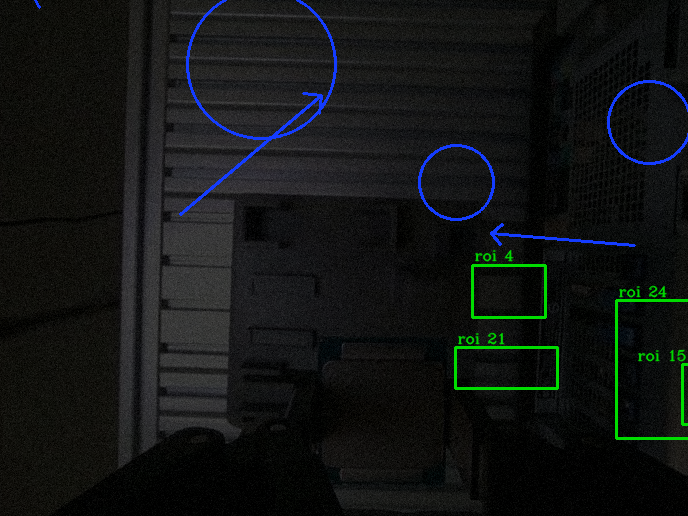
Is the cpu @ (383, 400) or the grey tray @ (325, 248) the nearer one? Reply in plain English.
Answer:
Of the grey tray @ (325, 248) and the cpu @ (383, 400), the one nearer the lens is the cpu.
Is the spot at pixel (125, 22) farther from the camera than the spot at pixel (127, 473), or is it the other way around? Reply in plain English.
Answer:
Out of the spot at pixel (125, 22) and the spot at pixel (127, 473), the one further from the camera is the spot at pixel (125, 22).
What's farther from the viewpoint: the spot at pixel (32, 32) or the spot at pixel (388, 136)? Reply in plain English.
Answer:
Out of the spot at pixel (32, 32) and the spot at pixel (388, 136), the one further from the camera is the spot at pixel (32, 32).
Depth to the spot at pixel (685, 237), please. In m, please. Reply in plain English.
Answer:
The scene depth at the spot at pixel (685, 237) is 0.226m.
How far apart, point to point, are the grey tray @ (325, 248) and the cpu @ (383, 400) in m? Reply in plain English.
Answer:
The segment joining the grey tray @ (325, 248) and the cpu @ (383, 400) has a length of 0.248m.
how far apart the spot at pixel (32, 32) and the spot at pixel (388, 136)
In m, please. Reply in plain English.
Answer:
The spot at pixel (388, 136) lies at a distance from the spot at pixel (32, 32) of about 1.349m.
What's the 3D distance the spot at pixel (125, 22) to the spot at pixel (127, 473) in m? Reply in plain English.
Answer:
A string stretched from the spot at pixel (125, 22) to the spot at pixel (127, 473) would measure 1.460m.
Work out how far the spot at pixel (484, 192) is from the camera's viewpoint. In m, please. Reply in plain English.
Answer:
The distance from the camera to the spot at pixel (484, 192) is 0.397m.
